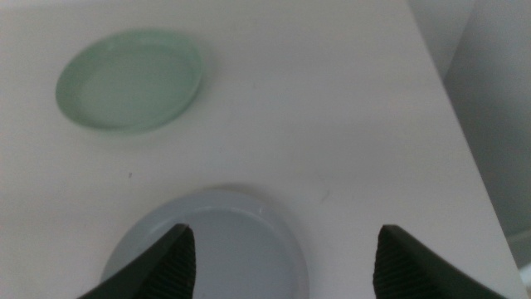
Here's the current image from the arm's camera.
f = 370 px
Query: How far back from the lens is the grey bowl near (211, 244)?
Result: 0.369 metres
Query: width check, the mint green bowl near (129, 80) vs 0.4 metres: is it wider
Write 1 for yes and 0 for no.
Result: 0
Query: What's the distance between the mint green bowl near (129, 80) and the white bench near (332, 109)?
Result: 0.273 metres
